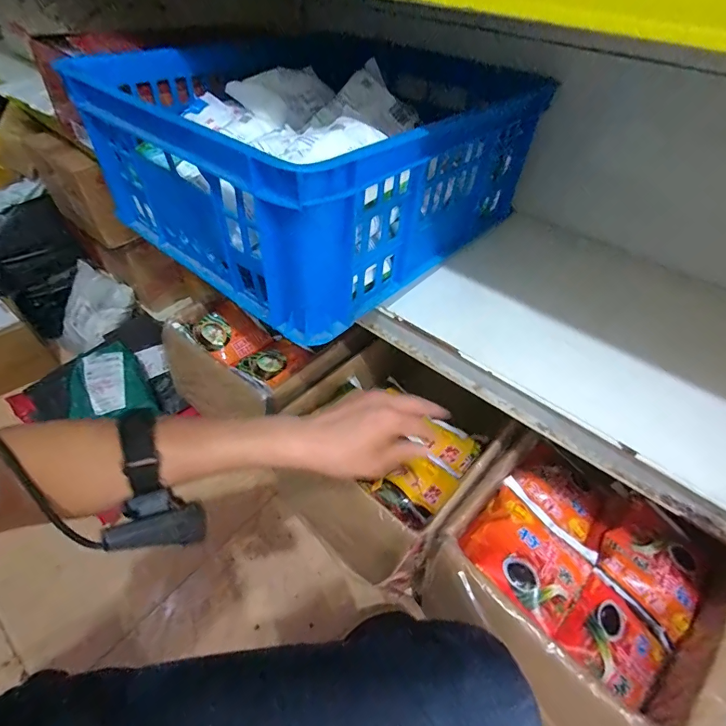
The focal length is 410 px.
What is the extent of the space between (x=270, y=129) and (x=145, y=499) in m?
0.446

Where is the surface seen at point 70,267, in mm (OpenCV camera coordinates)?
(-772, -252, 1094)

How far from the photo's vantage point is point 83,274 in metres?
1.090

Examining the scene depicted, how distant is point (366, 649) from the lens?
1.046ft

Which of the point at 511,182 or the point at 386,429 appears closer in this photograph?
the point at 386,429

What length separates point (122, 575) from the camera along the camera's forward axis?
77.5 centimetres

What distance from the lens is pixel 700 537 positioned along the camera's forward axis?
534mm

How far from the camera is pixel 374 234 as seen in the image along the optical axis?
427mm

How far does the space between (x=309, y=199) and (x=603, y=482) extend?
56.2 centimetres

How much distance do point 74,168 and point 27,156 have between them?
0.781 ft

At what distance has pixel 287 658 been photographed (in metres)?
0.330

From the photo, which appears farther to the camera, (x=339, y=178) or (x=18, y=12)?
(x=18, y=12)

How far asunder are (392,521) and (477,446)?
0.213 m

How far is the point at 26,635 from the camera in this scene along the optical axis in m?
0.701

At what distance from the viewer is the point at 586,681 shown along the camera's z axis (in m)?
0.371

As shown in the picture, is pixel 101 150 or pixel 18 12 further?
pixel 18 12

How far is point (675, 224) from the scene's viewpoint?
0.603 metres

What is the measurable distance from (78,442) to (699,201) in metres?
0.790

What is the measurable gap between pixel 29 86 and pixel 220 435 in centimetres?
88.3

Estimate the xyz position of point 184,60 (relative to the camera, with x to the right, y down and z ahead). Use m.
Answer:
(-0.236, -0.399, 0.546)

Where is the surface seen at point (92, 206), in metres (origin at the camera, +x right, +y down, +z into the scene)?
(-0.557, -0.323, 0.853)

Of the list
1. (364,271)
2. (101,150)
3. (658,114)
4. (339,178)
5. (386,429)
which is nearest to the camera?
(339,178)

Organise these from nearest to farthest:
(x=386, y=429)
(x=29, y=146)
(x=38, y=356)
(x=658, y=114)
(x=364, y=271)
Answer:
(x=386, y=429) → (x=364, y=271) → (x=658, y=114) → (x=29, y=146) → (x=38, y=356)
